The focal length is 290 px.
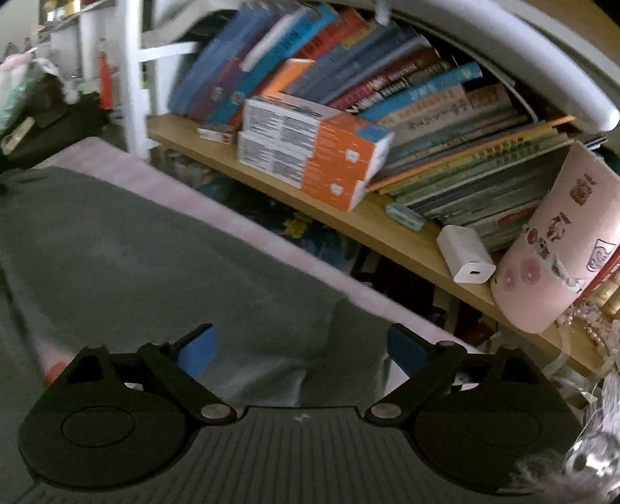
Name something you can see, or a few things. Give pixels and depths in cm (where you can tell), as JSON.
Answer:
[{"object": "pink sticker-covered container", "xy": [554, 248]}, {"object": "wooden shelf", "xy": [388, 229], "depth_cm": 26.7}, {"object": "white charger block", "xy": [467, 254], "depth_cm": 21.8}]

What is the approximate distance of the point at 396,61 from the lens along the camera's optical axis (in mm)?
206

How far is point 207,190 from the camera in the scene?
0.39 meters

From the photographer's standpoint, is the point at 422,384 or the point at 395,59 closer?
the point at 422,384

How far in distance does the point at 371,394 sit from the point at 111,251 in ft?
0.80

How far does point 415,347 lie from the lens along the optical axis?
0.309ft

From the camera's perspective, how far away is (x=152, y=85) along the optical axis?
0.37m

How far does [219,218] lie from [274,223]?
3.70 inches

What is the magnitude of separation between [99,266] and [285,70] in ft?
0.87

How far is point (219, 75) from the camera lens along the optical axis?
0.32 m

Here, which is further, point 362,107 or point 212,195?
point 212,195

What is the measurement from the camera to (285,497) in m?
0.03

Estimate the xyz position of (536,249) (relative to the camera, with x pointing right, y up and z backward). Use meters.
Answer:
(0.185, 0.006, -0.170)

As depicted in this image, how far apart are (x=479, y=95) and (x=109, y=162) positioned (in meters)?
0.49

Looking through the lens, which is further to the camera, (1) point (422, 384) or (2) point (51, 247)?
(2) point (51, 247)

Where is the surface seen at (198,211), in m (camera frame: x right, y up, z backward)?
(-0.110, 0.050, -0.303)

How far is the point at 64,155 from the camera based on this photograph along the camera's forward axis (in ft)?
1.23

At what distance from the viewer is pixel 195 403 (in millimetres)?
57
